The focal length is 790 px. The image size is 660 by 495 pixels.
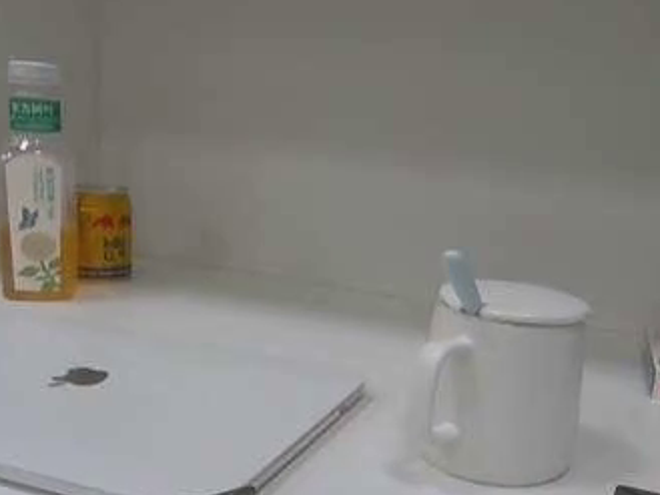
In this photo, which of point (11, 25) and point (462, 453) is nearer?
point (462, 453)

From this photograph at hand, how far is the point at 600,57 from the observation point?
0.715 meters

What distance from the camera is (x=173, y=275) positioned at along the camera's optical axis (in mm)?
849

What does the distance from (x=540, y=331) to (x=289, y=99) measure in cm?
51.0

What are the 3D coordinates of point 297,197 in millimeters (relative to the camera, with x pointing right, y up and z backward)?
(-33, 52, -854)

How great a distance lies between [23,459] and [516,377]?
0.246m

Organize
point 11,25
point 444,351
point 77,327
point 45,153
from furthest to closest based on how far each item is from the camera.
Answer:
point 11,25 > point 45,153 > point 77,327 > point 444,351

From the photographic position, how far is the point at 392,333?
26.94 inches

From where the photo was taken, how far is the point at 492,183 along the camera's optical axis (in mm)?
769

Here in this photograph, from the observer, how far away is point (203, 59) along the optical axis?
2.875 feet

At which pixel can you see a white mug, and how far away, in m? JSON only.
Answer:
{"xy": [504, 381], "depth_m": 0.397}

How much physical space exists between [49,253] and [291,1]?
13.68 inches

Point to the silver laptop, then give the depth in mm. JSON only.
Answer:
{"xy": [55, 401], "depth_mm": 458}

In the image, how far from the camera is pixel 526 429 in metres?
0.400

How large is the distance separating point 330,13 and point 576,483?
0.554 meters

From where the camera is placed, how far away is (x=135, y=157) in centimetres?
92.8

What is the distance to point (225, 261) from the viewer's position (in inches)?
35.41

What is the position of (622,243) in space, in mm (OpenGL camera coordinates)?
(277, 4, -727)

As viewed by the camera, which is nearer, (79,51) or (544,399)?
(544,399)
